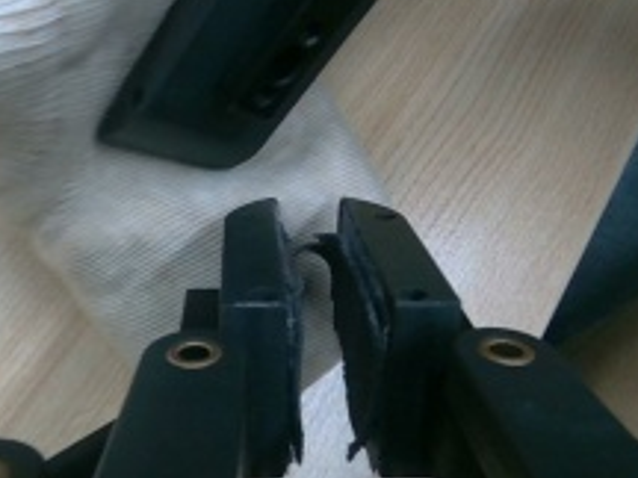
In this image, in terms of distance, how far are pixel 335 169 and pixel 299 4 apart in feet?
0.086

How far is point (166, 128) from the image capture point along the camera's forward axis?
3.85 inches

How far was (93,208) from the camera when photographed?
0.098m

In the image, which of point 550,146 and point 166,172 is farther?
point 550,146

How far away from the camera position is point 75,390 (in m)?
0.116

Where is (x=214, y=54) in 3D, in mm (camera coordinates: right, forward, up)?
(-16, 94, 27)

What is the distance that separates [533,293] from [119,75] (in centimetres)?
10.4

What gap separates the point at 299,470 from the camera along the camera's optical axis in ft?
0.412

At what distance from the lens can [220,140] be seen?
0.328 feet

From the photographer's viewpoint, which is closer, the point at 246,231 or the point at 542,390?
the point at 542,390

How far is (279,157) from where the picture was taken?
102mm

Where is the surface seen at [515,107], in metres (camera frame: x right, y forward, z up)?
(0.048, 0.164, 0.032)

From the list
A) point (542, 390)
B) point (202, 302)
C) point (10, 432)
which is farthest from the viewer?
point (10, 432)

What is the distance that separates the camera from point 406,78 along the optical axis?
156 millimetres

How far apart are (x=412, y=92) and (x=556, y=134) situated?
39 millimetres

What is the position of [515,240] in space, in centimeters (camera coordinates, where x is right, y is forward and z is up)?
(4.5, 15.4, 0.0)

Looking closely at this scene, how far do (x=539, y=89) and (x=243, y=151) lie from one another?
9.8cm

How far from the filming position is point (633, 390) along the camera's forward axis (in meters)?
0.173

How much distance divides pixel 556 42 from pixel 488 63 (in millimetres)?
22

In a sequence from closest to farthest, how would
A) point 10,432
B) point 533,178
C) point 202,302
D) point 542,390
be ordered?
1. point 542,390
2. point 202,302
3. point 10,432
4. point 533,178

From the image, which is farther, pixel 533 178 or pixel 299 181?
pixel 533 178

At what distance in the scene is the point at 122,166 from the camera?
0.336ft
